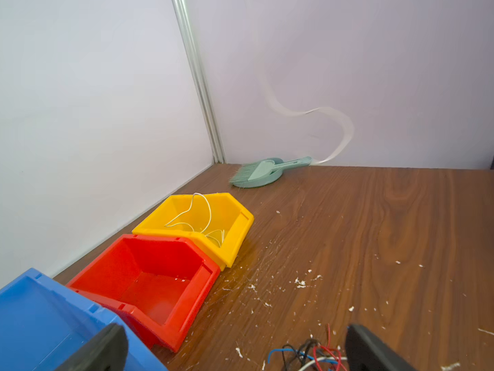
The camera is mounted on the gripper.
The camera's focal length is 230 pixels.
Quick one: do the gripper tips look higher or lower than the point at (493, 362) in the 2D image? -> higher
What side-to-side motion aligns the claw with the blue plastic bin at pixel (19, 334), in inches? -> left: 10.9in
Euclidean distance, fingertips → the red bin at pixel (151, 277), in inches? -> 13.9in
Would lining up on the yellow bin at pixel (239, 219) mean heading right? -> yes
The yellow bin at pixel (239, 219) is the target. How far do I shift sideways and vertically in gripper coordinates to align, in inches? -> right: 0.5in, down: 5.1in
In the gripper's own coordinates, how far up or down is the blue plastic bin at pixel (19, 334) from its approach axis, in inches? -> down: 7.6in
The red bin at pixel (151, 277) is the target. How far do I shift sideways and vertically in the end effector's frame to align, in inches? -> left: 5.7in, down: 8.4in
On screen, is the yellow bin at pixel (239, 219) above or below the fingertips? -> above
